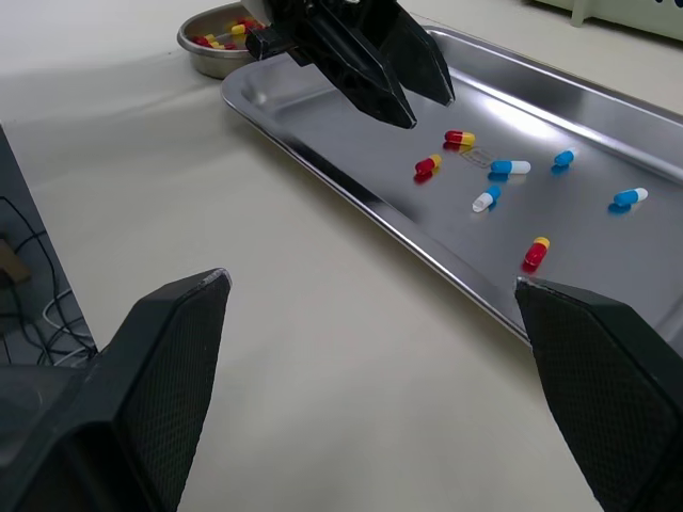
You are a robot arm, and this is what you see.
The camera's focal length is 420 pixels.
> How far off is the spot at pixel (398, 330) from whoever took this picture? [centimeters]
17.3
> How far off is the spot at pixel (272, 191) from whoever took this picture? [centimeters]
23.6
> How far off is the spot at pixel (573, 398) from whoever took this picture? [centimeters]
7.9
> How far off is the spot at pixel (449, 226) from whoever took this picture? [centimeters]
21.7
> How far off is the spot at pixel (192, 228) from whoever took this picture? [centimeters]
21.6
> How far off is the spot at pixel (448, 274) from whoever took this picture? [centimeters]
16.4
